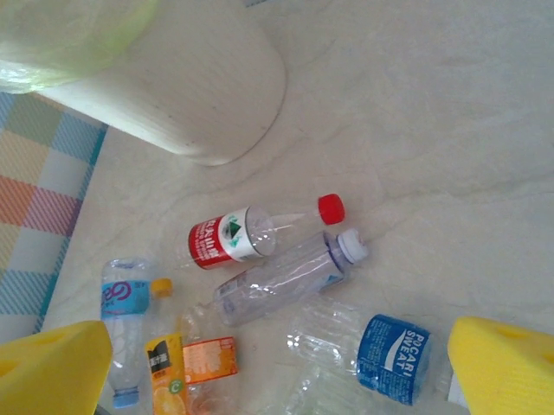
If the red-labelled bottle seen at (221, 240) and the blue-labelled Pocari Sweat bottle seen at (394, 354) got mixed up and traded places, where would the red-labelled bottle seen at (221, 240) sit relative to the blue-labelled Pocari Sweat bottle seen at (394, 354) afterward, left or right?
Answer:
right
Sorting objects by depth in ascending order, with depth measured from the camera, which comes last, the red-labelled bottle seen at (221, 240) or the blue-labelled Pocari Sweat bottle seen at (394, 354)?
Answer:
the red-labelled bottle
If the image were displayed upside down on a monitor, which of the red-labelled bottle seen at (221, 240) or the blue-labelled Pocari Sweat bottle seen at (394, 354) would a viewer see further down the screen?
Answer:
the red-labelled bottle
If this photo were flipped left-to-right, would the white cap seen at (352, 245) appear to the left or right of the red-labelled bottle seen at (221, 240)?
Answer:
left
